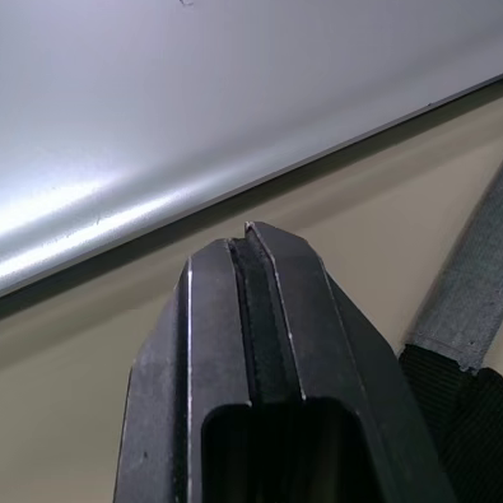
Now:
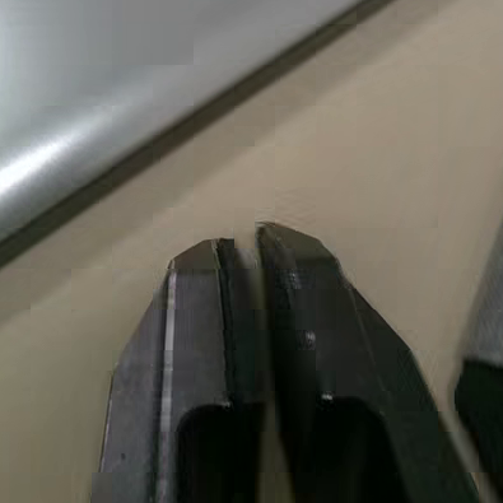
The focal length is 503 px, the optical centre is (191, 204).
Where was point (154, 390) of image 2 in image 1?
on the gripper
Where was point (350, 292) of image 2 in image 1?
on the gripper
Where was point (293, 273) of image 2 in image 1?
on the gripper
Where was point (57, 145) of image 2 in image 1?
[128, 164]
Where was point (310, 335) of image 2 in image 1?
on the gripper
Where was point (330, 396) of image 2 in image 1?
on the gripper
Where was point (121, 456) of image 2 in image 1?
on the gripper
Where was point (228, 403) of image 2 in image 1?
on the gripper
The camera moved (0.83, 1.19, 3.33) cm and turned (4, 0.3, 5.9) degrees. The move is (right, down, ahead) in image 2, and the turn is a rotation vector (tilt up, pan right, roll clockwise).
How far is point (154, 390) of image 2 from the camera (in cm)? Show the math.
In image 1: it moves with the camera, so can't triangulate
Depth ≈ 6.3 cm
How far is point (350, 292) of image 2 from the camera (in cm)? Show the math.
In image 1: it moves with the camera, so can't triangulate
Depth ≈ 7.4 cm
